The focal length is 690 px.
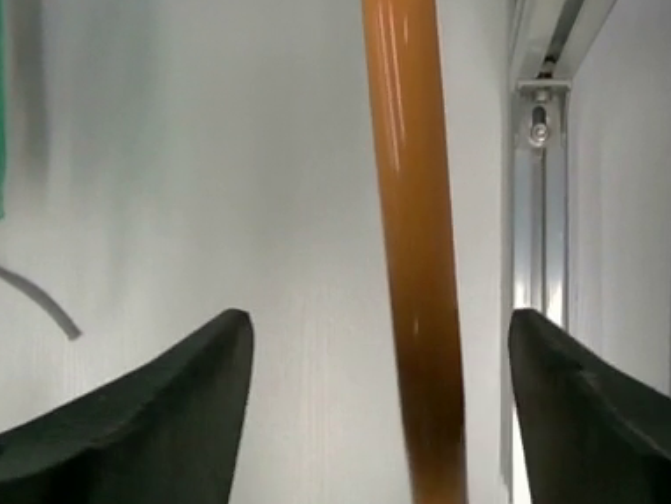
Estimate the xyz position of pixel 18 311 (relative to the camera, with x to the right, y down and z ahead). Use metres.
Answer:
(-0.255, 0.048, 0.579)

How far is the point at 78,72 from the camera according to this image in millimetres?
575

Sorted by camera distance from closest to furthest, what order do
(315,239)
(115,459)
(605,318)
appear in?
(115,459) → (605,318) → (315,239)

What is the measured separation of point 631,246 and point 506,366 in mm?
128

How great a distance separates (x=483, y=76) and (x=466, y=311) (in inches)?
7.07

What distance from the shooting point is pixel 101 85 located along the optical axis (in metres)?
0.571

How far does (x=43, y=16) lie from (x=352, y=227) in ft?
1.028

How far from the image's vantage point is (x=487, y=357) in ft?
1.669

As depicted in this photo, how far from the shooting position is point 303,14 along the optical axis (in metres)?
0.541

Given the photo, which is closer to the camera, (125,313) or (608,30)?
(608,30)

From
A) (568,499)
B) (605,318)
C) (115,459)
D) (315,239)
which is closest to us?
(115,459)

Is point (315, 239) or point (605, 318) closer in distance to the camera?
point (605, 318)

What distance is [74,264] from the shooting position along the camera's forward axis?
22.48 inches

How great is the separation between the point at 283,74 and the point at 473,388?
0.928 feet

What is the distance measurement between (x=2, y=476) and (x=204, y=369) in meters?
0.049

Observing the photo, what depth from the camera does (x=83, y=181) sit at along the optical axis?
57.1 centimetres

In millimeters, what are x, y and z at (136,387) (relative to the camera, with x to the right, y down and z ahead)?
(-29, 19, 103)

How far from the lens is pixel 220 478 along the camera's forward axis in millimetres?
126

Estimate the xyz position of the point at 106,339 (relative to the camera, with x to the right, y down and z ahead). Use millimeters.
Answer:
(-180, 69, 564)

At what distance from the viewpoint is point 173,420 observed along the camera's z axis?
99mm

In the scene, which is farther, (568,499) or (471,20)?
(471,20)

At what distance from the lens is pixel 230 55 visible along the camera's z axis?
1.807ft

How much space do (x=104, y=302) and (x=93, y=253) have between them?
0.040 metres
